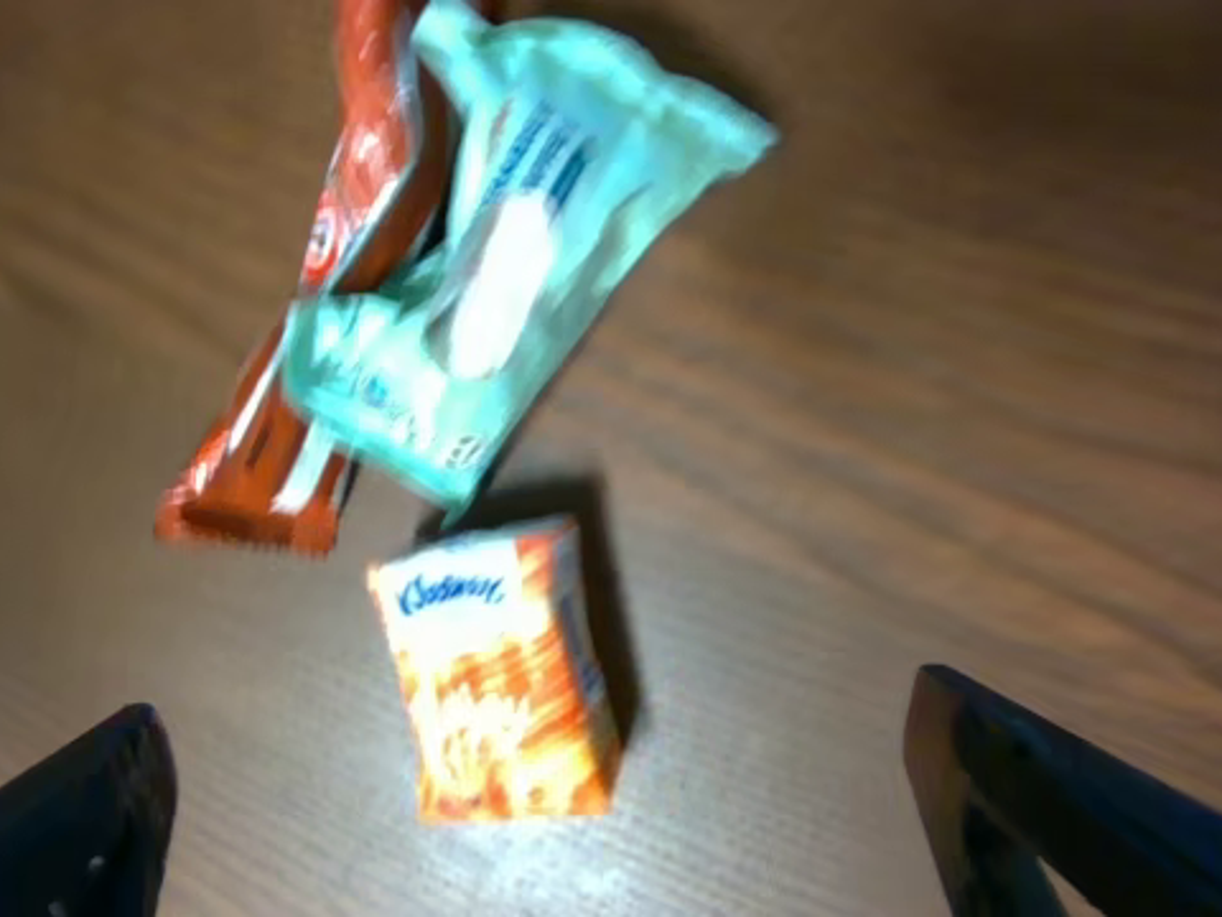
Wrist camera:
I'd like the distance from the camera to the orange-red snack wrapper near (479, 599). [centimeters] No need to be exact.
It's about 20 cm away.
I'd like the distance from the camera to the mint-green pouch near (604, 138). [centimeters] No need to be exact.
It's about 18 cm away.
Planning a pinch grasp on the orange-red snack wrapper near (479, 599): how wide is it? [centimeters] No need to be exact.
The orange-red snack wrapper near (479, 599): about 5 cm.
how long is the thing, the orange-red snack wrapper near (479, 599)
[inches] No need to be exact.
I make the orange-red snack wrapper near (479, 599) about 3 in.
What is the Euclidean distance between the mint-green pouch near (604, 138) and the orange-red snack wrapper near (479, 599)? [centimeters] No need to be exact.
~11 cm
